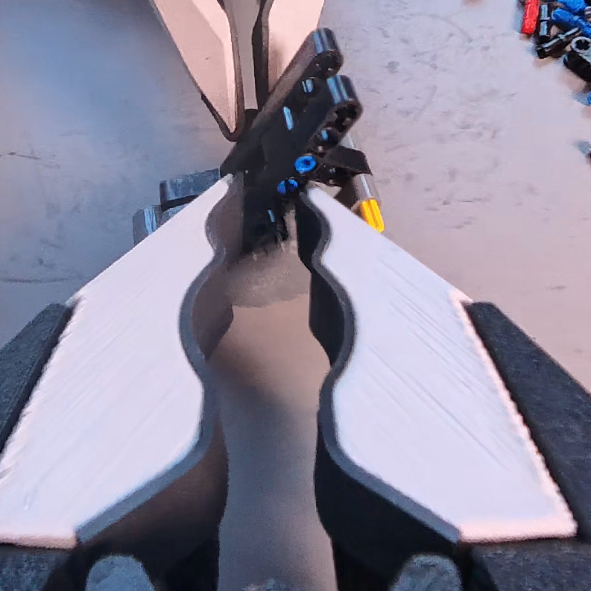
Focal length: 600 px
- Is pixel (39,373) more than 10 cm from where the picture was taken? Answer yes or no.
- No.
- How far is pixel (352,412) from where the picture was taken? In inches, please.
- About 3.1 in.
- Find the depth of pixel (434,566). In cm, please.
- About 6.3 cm.
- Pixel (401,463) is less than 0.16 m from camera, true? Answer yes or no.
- Yes.
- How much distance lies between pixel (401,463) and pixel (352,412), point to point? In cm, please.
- About 0.9 cm.
